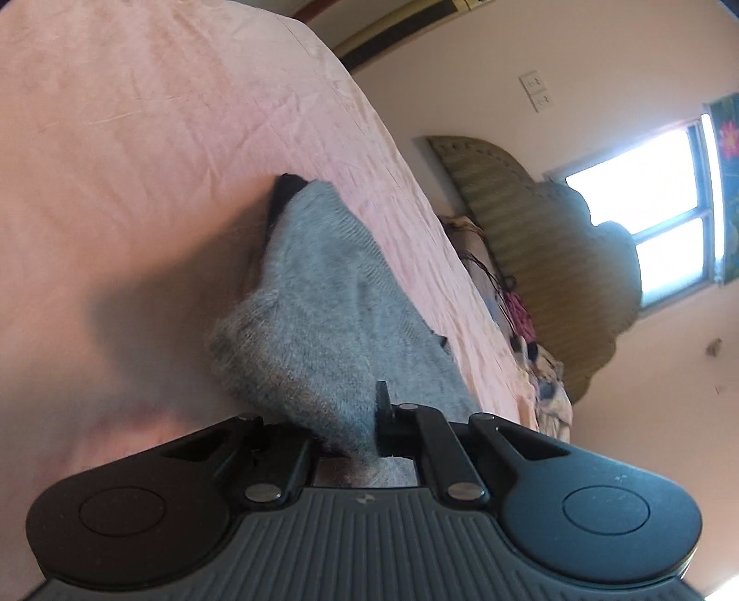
- Which is at less depth: pixel column 558, row 79 or the padded headboard at pixel column 531, row 222? Reply in plain English.
- Pixel column 558, row 79 is nearer the lens.
- Tell me how far into the scene the pink bed sheet at pixel column 139, row 139 sits, measured from the camera. Reply in plain English.
- The pink bed sheet at pixel column 139, row 139 sits about 6.1 inches away.
- How far is pixel column 584, row 353 from the pink bed sheet at pixel column 139, row 139? Reply in plain English.
- Somewhere around 92.2 inches.
- Pixel column 565, row 267 or pixel column 277, row 452, farther from camera? Reply in plain English.
- Pixel column 565, row 267 is deeper.
- distance camera pixel column 553, row 241
Reply in plain English.
- The camera is 58.5 inches from pixel column 553, row 241.
- In this picture, how far from the camera is pixel column 584, row 353? Reply in plain English.
- It's roughly 73.6 inches from the lens.
- Tell me the distance from the viewpoint to pixel column 147, row 266. Reply in plain English.
- About 5.8 inches.
- i need the depth for pixel column 215, row 72
Reply in plain English.
- 9.2 inches from the camera.
